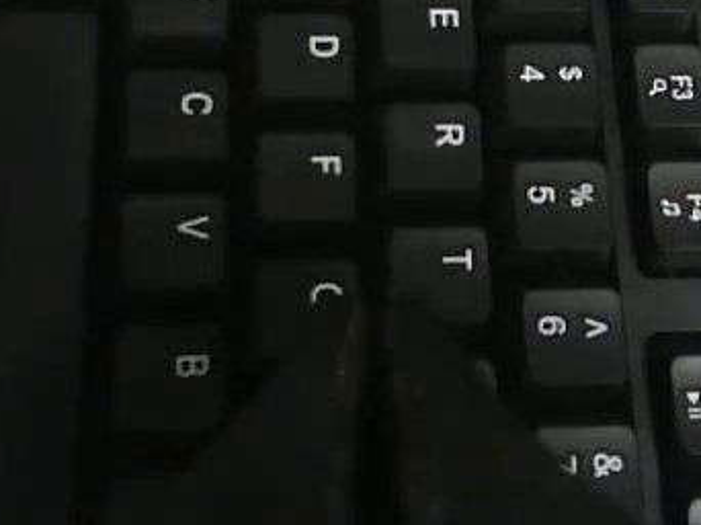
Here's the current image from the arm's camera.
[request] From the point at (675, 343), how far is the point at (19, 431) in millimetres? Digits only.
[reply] 92
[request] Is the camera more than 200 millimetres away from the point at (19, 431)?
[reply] No
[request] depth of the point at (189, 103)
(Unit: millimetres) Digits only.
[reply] 148
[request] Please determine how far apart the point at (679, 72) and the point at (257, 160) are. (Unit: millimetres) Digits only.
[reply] 67
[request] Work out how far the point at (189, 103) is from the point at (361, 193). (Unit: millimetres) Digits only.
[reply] 29
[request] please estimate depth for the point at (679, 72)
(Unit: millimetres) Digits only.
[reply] 155
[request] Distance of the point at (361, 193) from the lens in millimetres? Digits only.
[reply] 149
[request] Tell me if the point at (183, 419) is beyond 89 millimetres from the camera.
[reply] Yes
